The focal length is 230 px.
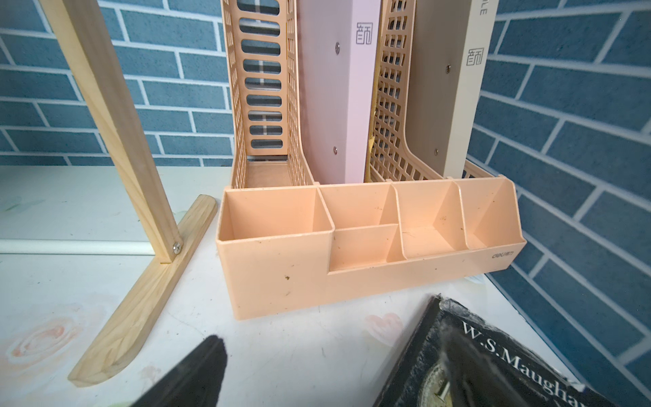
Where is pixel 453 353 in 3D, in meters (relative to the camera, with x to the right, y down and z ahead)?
(0.048, 0.051, 0.087)

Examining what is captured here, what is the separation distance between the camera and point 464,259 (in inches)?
9.41

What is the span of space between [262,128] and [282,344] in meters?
0.36

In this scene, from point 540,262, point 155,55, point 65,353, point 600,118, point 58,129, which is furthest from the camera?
point 58,129

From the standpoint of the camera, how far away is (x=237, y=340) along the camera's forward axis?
0.20 metres

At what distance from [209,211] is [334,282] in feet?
0.70

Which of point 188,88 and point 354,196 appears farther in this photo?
point 188,88

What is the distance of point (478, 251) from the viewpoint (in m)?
0.24

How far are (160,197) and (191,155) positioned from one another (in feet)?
0.93

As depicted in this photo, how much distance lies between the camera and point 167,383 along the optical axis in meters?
0.07

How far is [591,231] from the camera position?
0.23 meters

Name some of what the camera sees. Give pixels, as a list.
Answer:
- black book (493, 363)

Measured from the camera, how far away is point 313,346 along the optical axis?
20.0cm

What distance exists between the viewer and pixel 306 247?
0.17 m

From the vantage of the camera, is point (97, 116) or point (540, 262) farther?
point (540, 262)

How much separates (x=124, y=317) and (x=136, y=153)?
128 millimetres

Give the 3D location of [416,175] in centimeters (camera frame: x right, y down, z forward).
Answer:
(12.8, -4.9, 33.2)

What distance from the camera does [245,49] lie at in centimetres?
37.2
